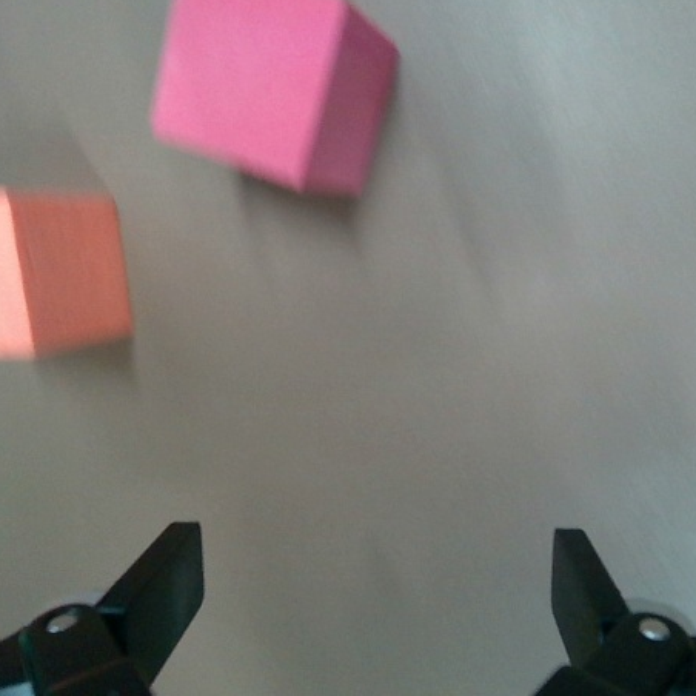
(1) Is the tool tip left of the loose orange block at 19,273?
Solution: No
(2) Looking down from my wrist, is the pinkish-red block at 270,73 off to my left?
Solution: Yes
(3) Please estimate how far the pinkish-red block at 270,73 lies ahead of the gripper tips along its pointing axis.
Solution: That'd be 42 mm.
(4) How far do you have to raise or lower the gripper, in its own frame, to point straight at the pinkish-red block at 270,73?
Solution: Go 144 mm up.
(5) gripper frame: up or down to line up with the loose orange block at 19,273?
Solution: The gripper should go up.
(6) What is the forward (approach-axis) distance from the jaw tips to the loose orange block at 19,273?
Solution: Approx. 75 mm.
